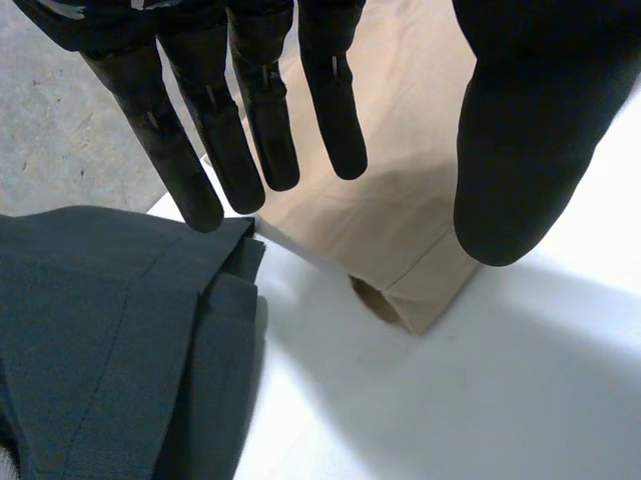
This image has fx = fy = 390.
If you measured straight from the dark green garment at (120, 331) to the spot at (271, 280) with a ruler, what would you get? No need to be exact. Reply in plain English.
~80 mm
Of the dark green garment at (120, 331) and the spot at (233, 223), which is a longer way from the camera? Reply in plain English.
The spot at (233, 223) is the farther one.
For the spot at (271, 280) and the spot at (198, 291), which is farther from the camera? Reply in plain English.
The spot at (271, 280) is further.
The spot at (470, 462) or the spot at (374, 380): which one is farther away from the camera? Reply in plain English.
The spot at (374, 380) sits farther back.
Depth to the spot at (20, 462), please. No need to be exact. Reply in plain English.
Estimated at 168 mm.
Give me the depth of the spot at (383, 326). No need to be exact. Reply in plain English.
That's 149 mm.
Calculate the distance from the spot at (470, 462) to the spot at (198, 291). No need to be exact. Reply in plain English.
It's about 129 mm.
